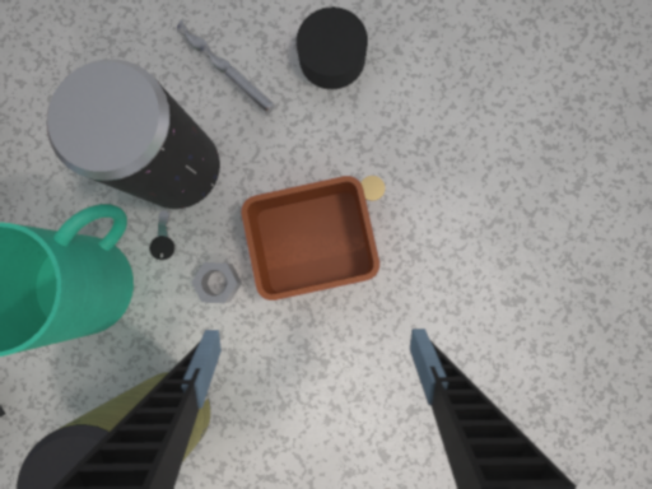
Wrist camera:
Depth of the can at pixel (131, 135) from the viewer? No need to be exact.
23 centimeters
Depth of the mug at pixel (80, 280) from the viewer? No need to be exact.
26 centimeters
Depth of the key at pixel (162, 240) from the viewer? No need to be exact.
33 centimeters
